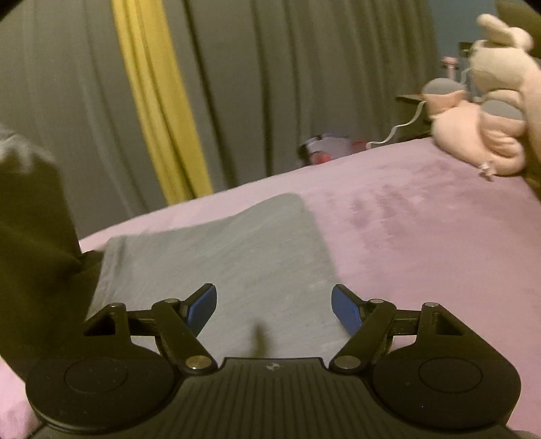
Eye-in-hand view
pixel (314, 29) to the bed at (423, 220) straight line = 42 inches
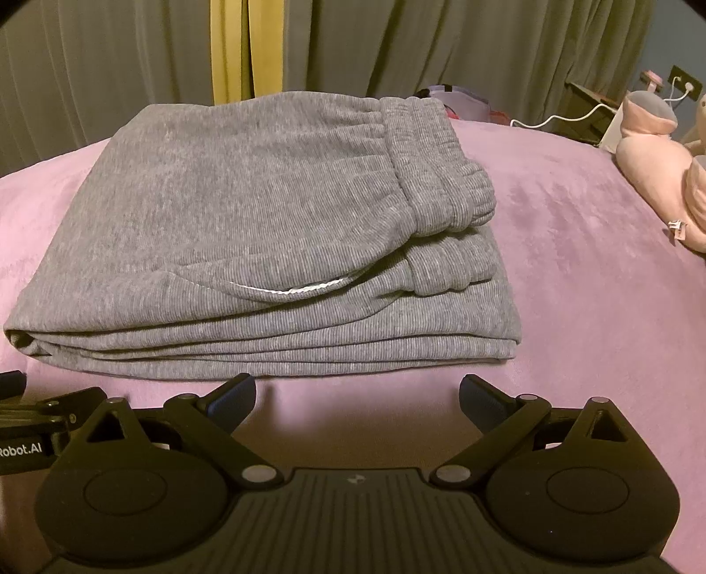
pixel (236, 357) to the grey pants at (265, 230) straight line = 3 inches
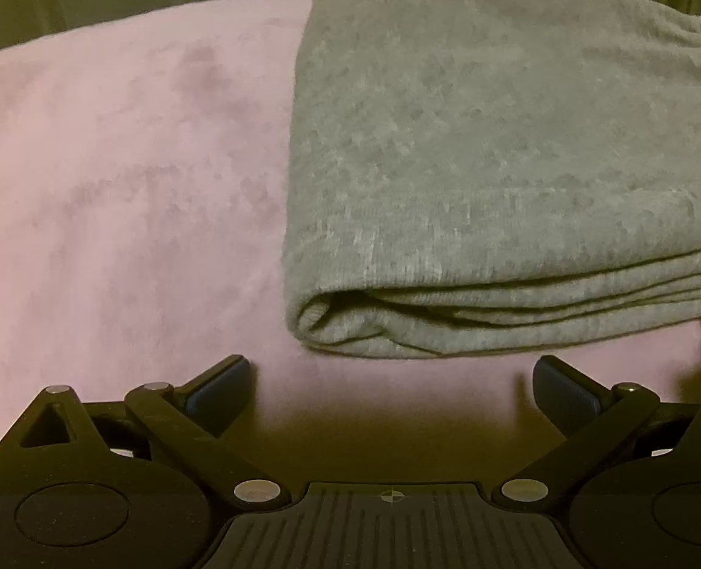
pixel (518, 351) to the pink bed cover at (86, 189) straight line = 8 inches
